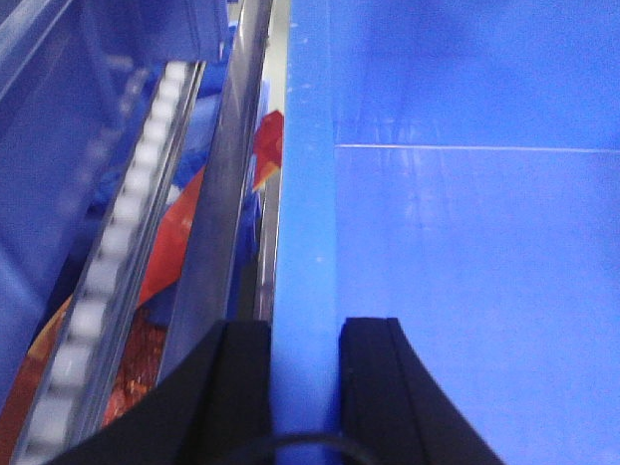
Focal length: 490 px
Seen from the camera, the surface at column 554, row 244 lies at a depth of 31.0 cm.
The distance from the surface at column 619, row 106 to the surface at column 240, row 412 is 32.8 cm.
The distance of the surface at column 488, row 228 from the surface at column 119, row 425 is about 28.1 cm.
